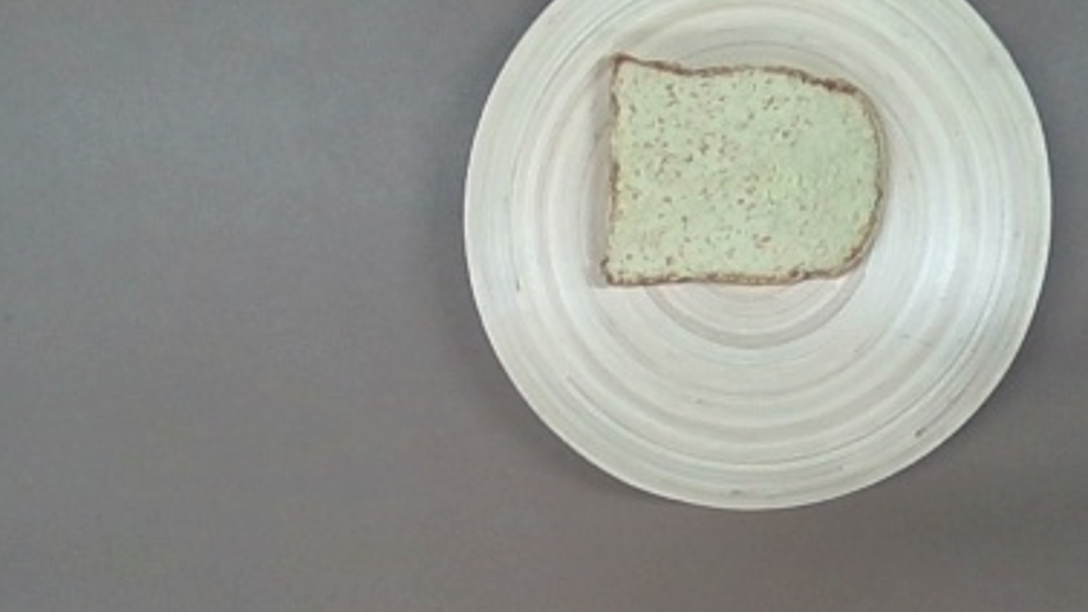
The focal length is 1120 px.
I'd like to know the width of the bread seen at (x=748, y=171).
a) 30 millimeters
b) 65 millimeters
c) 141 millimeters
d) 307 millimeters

c

